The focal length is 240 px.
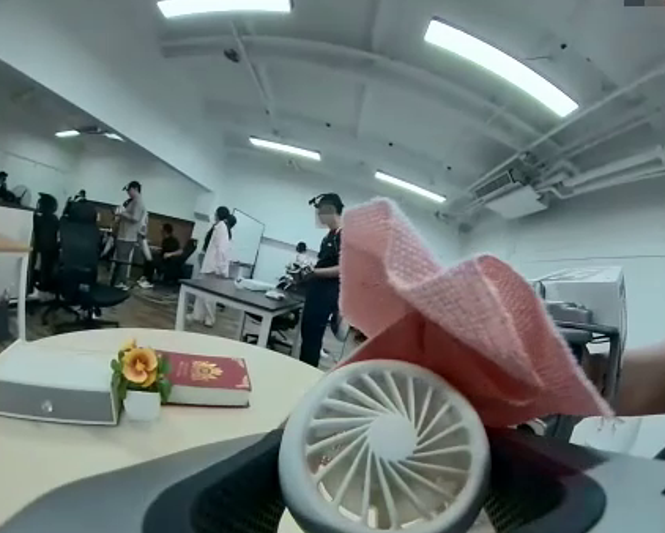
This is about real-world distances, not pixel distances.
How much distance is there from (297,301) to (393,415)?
218.4 cm

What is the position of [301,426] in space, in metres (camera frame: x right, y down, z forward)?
(-0.015, 0.064, 0.084)

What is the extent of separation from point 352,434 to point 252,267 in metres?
5.26

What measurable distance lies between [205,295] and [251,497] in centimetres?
189.1

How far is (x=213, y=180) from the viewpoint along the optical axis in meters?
4.92

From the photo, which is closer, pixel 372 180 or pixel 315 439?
pixel 315 439

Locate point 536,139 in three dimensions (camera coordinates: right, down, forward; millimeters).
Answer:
(2174, -1575, 2011)

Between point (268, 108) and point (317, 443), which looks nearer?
point (317, 443)

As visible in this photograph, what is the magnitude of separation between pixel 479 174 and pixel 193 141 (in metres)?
4.95

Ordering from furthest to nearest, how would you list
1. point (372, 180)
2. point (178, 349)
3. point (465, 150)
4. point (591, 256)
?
point (372, 180), point (465, 150), point (591, 256), point (178, 349)

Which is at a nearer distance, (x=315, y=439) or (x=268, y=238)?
(x=315, y=439)

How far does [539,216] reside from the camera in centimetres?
263.2

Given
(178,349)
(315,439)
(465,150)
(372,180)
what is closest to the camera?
(315,439)

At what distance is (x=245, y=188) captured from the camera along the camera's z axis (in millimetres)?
5065

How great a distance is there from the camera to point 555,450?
0.04m

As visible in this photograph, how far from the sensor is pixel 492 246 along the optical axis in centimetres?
368.9

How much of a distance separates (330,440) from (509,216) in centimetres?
415.6

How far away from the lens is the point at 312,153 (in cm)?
375.4

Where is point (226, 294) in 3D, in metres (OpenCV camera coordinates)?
(-0.782, 0.181, 1.722)

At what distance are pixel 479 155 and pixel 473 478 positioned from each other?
4.03 metres

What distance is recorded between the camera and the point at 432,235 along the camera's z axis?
4.87 meters

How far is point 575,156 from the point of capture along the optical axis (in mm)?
1770

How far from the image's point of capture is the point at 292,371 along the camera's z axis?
2.465ft
